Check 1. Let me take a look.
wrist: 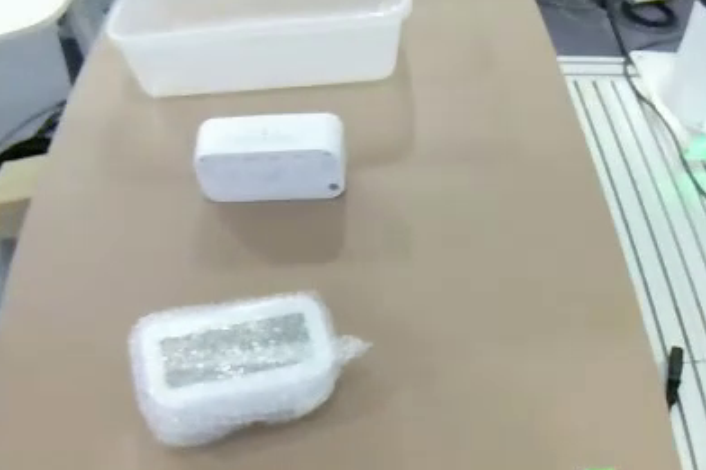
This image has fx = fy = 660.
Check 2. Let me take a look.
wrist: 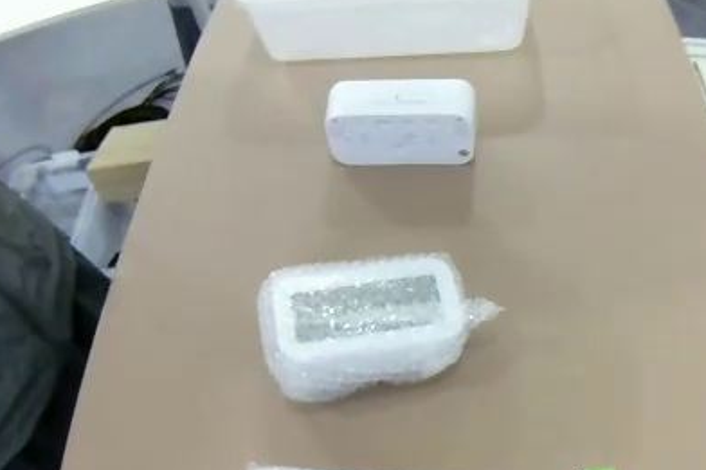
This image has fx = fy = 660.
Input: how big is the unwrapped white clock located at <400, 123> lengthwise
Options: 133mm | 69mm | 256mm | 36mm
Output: 133mm
